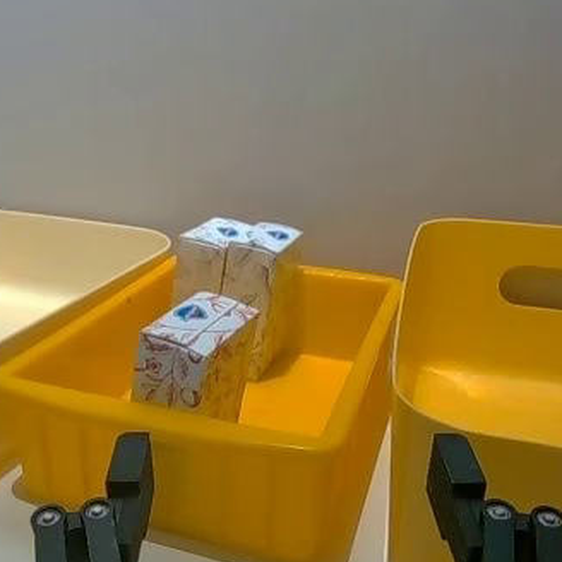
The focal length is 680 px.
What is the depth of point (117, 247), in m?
0.587
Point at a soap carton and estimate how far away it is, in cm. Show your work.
Position in the image: (261, 261)
Edges: (252, 379), (264, 224)
Size in pixels = sqrt((264 - 252)^2 + (379 - 224)^2) = 155 px
Physical size: about 10.9 cm
Depth = focal length * physical size / size in pixels = 680 * 10.9 / 155 = 47.8 cm
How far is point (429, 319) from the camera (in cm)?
48.4
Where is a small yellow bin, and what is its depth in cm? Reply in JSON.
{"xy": [266, 490], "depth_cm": 30.1}
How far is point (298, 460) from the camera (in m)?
0.284
